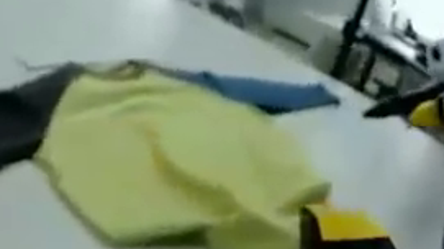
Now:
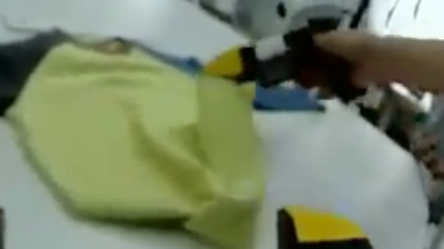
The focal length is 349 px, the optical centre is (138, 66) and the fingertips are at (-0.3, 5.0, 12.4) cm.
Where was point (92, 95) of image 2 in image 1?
[113, 126]
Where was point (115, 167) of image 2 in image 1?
[142, 196]
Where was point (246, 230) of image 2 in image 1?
out of view
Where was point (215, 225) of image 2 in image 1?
[244, 246]
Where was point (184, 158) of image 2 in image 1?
[207, 177]
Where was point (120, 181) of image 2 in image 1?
[148, 209]
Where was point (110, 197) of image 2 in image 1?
[140, 226]
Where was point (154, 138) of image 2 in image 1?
[177, 161]
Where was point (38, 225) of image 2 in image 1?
out of view
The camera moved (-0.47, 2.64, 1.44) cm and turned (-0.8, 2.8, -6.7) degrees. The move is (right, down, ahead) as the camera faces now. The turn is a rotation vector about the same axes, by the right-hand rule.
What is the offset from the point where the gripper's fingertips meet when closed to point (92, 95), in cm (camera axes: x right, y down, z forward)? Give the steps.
In image 1: (113, 126)
Lens distortion: small
Without the rotation = (113, 126) rotated by (0.8, -2.8, 6.7) degrees = (89, 117)
Shift in y = 117 - 95 = 22 px
Pixels from centre = 117 - 66 = 51 px
Depth = (focal length × move down - pixels from centre × move ahead) / shift = (349 × 2.64 - 51 × 1.44) / 22 = (921.36 - 73.44) / 22 = 847.92 / 22 = 38.5 cm
Right of the camera = (x - centre x) × depth / focal length = (92 - 138) × 38.5 / 349 = -5.1 cm
Down from the camera = (y - centre y) × depth / focal length = (95 - 66) × 38.5 / 349 = 3.2 cm
Offset = (right, down, depth) - fingertips = (-5.1, 3.2, 38.5) - (-0.3, 5.0, 12.4) = (-4.8, -1.8, 26.1) cm
If I closed now, would that point be between the fingertips? no
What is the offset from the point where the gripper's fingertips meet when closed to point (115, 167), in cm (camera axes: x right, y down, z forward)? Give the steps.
In image 1: (142, 196)
Lens distortion: too large to triangulate
Depth ≈ 27.7 cm
Right of the camera ≈ -1.9 cm
Down from the camera ≈ 8.3 cm
Offset = (right, down, depth) - fingertips = (-1.9, 8.3, 27.7) - (-0.3, 5.0, 12.4) = (-1.6, 3.3, 15.3) cm
If I closed now, would that point be between the fingertips? no
